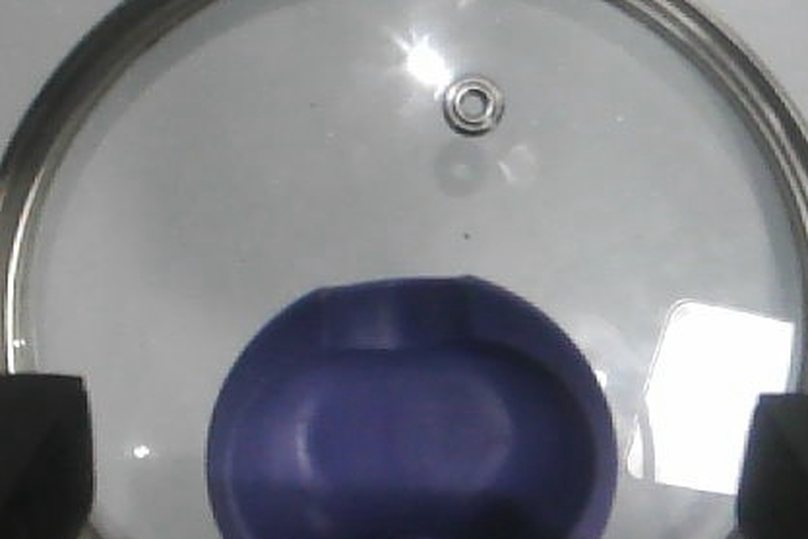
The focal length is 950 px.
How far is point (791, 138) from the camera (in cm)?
18.5
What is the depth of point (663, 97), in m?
0.187
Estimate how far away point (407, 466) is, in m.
0.150
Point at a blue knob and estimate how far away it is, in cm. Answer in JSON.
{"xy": [407, 477], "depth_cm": 15.0}
